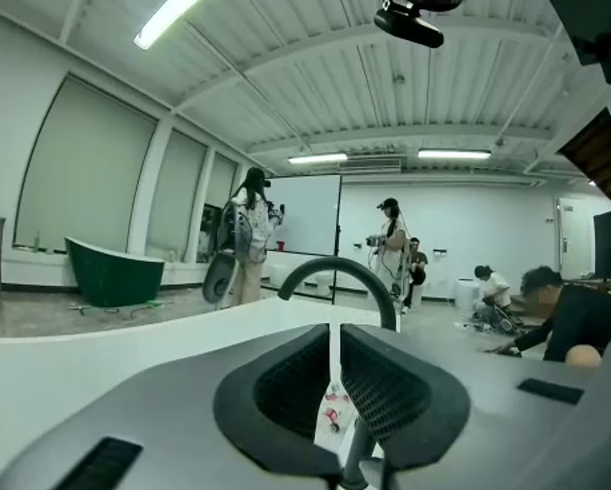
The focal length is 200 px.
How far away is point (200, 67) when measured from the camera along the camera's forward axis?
240.9 cm

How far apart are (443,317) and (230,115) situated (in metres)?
5.823

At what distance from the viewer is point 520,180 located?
10.912ft

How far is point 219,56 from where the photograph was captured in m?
2.062

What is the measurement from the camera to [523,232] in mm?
3416

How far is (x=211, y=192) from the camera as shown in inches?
177.90

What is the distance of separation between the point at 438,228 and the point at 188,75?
620.7 cm

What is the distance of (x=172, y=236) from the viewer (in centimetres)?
388.0

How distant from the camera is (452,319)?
9.847 feet

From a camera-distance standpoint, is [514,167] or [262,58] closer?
[262,58]

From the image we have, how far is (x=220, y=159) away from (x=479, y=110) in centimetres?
567.0

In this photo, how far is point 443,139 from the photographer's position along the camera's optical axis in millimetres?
3246

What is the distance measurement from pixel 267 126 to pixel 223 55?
189.2 centimetres

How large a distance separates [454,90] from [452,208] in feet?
9.853

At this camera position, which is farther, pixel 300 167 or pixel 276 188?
pixel 300 167

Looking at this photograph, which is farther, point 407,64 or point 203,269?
point 203,269

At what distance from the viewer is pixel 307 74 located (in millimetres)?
2517

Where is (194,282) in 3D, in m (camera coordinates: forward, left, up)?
(4.091, 2.358, -0.804)

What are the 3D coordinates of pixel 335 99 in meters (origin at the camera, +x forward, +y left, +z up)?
(2.996, -0.459, 2.558)

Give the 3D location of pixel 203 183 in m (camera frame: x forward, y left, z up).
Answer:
(4.189, 2.283, 1.310)

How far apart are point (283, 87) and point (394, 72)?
5.986 ft
